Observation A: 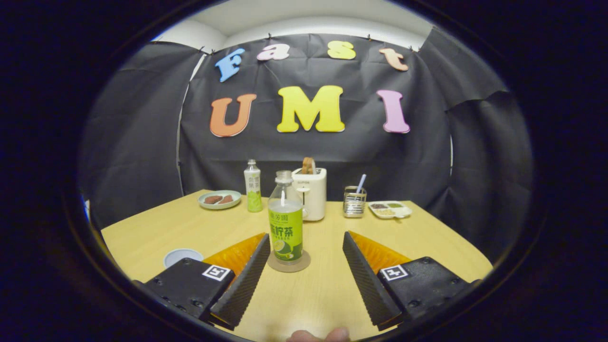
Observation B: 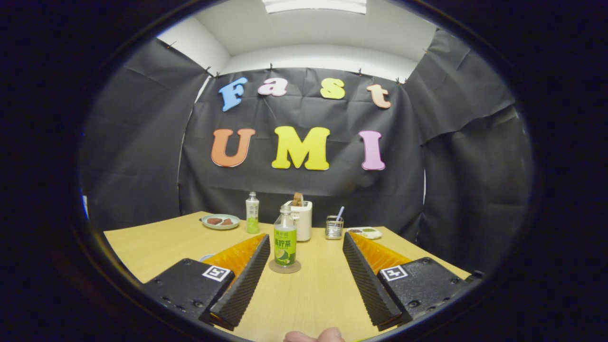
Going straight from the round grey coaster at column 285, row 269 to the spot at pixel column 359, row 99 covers 119.8 centimetres.
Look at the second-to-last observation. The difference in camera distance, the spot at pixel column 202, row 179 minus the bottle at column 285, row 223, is 56.3 centimetres.
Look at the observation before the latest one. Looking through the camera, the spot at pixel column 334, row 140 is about 71.3 centimetres away.
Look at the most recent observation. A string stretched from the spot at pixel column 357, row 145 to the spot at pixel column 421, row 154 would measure 48.2 centimetres.
